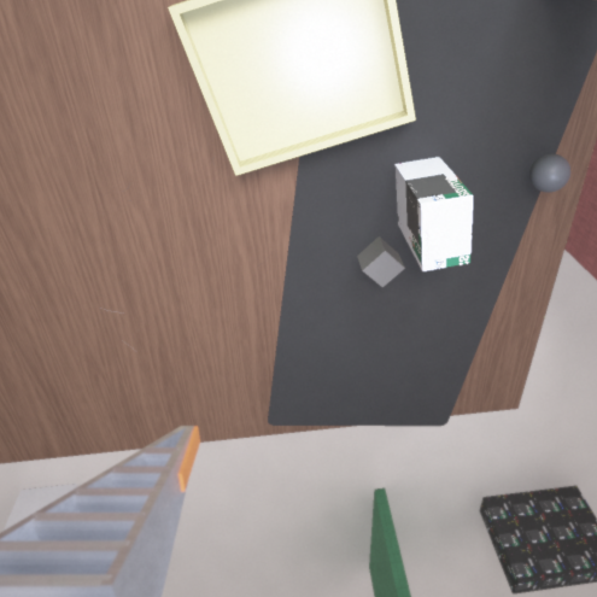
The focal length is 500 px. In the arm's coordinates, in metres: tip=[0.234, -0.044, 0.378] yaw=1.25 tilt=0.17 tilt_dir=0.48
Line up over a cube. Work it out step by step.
Cube: pixel (380, 262)
Spot straight below the gripper: (299, 90)
Offset right in the image ≈ 0.078 m
Offset up in the image ≈ -0.170 m
Image right, in the arm's axes = (cos(yaw), sin(yaw)) = (cos(1.25), sin(1.25)) = (0.315, 0.949)
Image up, in the arm's axes = (-sin(yaw), cos(yaw)) = (-0.949, 0.315)
Move = offset right · image right + offset up · image up = 0.078 · (0.315, 0.949) + (-0.170) · (-0.949, 0.315) = (0.186, 0.020) m
Goal = tip + move = (0.234, -0.044) + (0.186, 0.020) = (0.420, -0.024) m
Distance to move = √(0.186² + 0.020²) = 0.187 m
Lined up before moving (within 0.02 m)? 0.187 ≥ 0.02, so no
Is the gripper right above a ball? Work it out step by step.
Ball: pixel (550, 173)
Spot straight below the gripper: (299, 90)
Offset right in the image ≈ 0.243 m
Offset up in the image ≈ -0.079 m
Image right, in the arm's axes = (cos(yaw), sin(yaw)) = (cos(1.25), sin(1.25)) = (0.315, 0.949)
Image up, in the arm's axes = (-sin(yaw), cos(yaw)) = (-0.949, 0.315)
Move = offset right · image right + offset up · image up = 0.243 · (0.315, 0.949) + (-0.079) · (-0.949, 0.315) = (0.152, 0.206) m
Goal = tip + move = (0.234, -0.044) + (0.152, 0.206) = (0.386, 0.162) m
Distance to move = √(0.152² + 0.206²) = 0.256 m
Lined up (within 0.02 m)? 0.256 ≥ 0.02, so no
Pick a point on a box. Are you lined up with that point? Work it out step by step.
Box: pixel (434, 214)
Spot straight below the gripper: (299, 90)
Offset right in the image ≈ 0.107 m
Offset up in the image ≈ -0.085 m
Image right, in the arm's axes = (cos(yaw), sin(yaw)) = (cos(1.25), sin(1.25)) = (0.315, 0.949)
Image up, in the arm's axes = (-sin(yaw), cos(yaw)) = (-0.949, 0.315)
Move = offset right · image right + offset up · image up = 0.107 · (0.315, 0.949) + (-0.085) · (-0.949, 0.315) = (0.114, 0.075) m
Goal = tip + move = (0.234, -0.044) + (0.114, 0.075) = (0.348, 0.031) m
Distance to move = √(0.114² + 0.075²) = 0.136 m
Lined up (within 0.02 m)? 0.136 ≥ 0.02, so no
